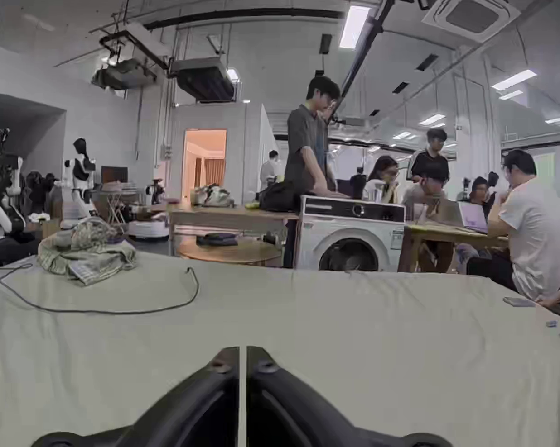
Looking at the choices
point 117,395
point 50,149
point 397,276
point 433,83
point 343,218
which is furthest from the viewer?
point 433,83

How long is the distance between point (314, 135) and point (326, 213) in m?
0.75

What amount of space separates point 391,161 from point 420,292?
4.738 ft

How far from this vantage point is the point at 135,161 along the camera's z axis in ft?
17.78

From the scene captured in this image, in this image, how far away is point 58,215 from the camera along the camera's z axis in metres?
3.41

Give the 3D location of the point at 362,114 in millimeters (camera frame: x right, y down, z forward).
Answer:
(2870, -3646, 8043)

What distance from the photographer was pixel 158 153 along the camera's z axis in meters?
5.56

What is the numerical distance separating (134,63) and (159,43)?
1.16 metres

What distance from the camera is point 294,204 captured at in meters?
1.59

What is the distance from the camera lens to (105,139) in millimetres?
4467

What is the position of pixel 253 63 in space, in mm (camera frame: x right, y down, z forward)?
(-626, -4912, 6910)

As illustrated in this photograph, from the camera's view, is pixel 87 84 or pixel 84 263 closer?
pixel 84 263

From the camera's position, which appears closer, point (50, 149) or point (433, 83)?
point (50, 149)

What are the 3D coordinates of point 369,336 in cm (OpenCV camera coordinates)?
(19.9, 23.6, 50.1)

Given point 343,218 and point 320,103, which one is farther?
point 320,103

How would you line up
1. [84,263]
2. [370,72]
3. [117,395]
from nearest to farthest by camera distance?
[117,395], [84,263], [370,72]

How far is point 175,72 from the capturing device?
447.6cm

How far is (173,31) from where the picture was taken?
4701 millimetres

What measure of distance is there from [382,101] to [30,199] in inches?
386.42

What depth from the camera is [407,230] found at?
1.37 m

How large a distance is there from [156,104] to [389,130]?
7.04m

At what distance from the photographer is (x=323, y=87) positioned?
1.80 m

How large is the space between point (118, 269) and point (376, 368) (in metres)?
0.76
